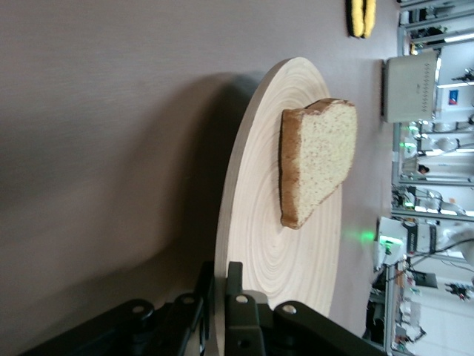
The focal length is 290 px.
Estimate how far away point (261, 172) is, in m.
0.22
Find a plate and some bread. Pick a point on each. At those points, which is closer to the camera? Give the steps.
Plate: pixel (259, 222), depth ≈ 23.0 cm
Bread: pixel (318, 159), depth ≈ 26.5 cm
Depths: 23.0 < 26.5
Closer: plate
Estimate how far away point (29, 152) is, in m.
0.12
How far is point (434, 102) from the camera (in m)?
1.02
